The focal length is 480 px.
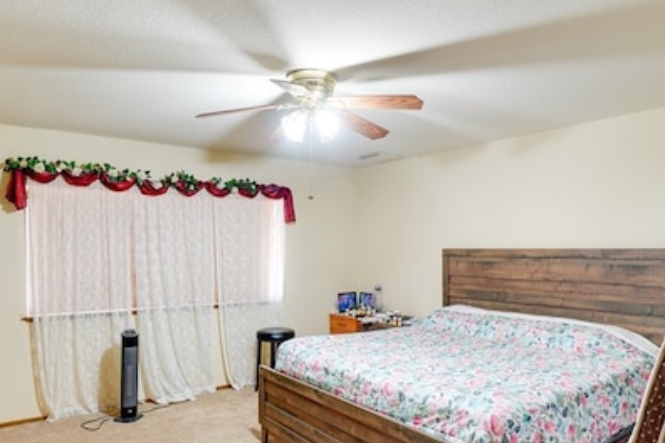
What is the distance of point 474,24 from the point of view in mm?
2197

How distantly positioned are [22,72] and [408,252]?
3.82 meters

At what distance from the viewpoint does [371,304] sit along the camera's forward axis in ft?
18.2

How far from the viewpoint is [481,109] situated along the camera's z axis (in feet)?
11.6

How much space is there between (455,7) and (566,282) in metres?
2.69

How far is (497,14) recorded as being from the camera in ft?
6.91

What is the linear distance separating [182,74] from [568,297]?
331 centimetres

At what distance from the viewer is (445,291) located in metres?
4.78

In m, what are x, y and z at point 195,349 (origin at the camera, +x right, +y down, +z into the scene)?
(-1.36, 1.29, 4.66)

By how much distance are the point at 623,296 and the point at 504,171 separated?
145cm

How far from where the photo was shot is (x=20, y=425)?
3.77m

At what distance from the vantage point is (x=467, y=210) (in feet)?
15.5

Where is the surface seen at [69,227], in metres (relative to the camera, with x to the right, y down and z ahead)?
(-2.26, 0.06, 4.08)

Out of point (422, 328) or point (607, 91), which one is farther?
point (422, 328)

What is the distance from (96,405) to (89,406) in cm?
6

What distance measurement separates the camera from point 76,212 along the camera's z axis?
4.12 meters

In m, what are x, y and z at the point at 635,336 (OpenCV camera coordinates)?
(2.10, 0.81, 3.32)

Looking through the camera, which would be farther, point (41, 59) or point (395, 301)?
point (395, 301)

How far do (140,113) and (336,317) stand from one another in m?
2.90

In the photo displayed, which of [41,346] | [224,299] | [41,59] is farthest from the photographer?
[224,299]

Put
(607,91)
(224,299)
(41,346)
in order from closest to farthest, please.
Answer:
(607,91), (41,346), (224,299)

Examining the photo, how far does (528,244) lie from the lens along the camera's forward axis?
4226 mm

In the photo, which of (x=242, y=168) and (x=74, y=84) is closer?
(x=74, y=84)
